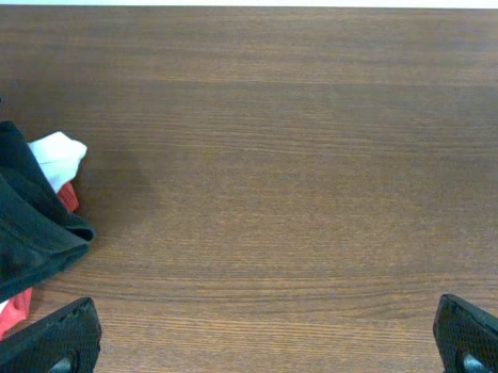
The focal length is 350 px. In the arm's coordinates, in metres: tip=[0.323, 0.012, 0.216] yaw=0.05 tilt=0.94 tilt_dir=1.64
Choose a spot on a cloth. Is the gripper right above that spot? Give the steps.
Cloth: at (59, 152)
Spot straight below the gripper: (275, 354)
Gap right in the image ~ -0.224 m
Gap up in the image ~ 0.186 m
Image right, in the arm's axes = (cos(yaw), sin(yaw)) = (cos(0.05), sin(0.05)) = (0.999, 0.050)
Image up, in the arm's axes = (-sin(yaw), cos(yaw)) = (-0.050, 0.999)
Move = gap right * image right + gap up * image up = -0.224 * (0.999, 0.050) + 0.186 * (-0.050, 0.999) = (-0.233, 0.175) m
Goal = tip + move = (0.323, 0.012) + (-0.233, 0.175) = (0.090, 0.187) m
Distance to move = sqrt((-0.233)**2 + 0.175**2) = 0.291 m
Lined up (within 0.02 m)? 0.291 >= 0.02, so no
